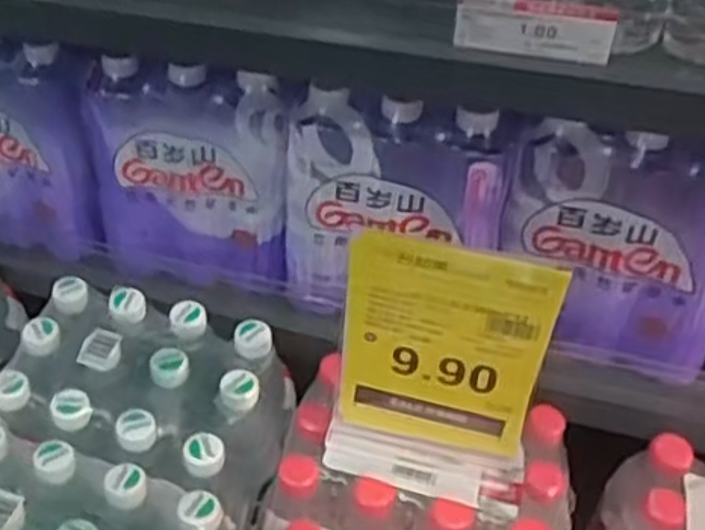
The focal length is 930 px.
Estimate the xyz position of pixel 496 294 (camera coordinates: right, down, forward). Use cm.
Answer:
(9.7, 2.0, 65.0)

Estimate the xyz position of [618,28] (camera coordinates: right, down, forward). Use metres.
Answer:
(0.168, -0.152, 0.611)

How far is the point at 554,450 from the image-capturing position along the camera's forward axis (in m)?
0.802

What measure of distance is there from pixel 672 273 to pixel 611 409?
13.5 centimetres

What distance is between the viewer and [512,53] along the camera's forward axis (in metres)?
0.627

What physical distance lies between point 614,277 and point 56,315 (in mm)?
487

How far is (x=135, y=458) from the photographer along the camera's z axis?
2.447ft

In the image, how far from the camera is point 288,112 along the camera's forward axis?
742 mm

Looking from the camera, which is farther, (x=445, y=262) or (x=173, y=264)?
(x=173, y=264)

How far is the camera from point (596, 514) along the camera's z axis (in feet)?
2.910

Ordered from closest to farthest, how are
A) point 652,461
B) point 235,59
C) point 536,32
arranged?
1. point 536,32
2. point 235,59
3. point 652,461

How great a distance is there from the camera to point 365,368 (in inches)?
28.64

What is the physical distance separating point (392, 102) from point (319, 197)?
0.365ft

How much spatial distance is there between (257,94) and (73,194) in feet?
0.702

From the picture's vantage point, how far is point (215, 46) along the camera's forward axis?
68.7cm

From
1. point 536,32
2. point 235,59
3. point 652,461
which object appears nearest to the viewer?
point 536,32

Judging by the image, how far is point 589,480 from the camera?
854 mm

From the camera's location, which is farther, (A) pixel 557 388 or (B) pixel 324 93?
(A) pixel 557 388

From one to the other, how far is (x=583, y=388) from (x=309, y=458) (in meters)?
0.238

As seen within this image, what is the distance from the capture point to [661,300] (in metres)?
0.764

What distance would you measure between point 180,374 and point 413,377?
19.4cm

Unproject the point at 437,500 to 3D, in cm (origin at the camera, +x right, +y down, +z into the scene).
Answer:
(6.6, 18.5, 75.0)

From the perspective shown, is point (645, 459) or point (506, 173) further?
point (645, 459)
